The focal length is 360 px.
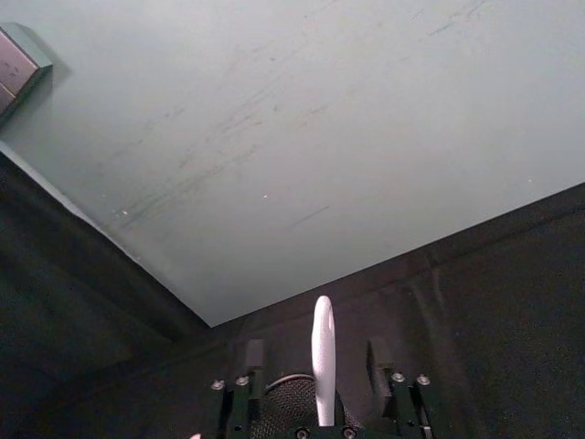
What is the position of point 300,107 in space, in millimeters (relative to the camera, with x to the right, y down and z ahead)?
(15, -207, 660)

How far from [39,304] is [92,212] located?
237 millimetres

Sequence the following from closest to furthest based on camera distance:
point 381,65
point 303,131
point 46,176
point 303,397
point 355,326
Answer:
point 303,397 → point 355,326 → point 381,65 → point 303,131 → point 46,176

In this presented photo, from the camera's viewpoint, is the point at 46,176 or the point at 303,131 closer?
the point at 303,131

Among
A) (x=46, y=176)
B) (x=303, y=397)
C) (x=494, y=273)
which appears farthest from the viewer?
(x=46, y=176)

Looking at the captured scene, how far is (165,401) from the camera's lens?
0.498 metres

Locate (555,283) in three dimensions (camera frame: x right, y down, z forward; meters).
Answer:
(0.219, 0.053, 0.297)

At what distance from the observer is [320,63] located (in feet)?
2.008

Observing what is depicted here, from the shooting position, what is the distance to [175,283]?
3.224 feet

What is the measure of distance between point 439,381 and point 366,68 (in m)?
0.499

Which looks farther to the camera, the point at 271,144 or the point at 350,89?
the point at 271,144

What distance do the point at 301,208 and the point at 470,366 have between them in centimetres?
53.0

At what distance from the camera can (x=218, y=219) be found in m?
0.834

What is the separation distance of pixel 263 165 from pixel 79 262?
0.519 meters

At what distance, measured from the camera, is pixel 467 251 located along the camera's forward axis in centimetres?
37.5

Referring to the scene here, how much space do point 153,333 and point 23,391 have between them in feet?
0.956

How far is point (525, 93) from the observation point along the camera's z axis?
0.596 meters

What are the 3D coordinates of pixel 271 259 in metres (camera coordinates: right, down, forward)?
(-0.051, 0.095, 0.881)

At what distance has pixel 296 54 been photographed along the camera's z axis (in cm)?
60.8

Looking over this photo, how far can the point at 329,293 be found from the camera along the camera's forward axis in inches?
17.98

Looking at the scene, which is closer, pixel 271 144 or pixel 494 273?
pixel 494 273

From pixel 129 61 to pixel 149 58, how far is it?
42 millimetres

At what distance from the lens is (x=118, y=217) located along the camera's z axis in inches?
34.49
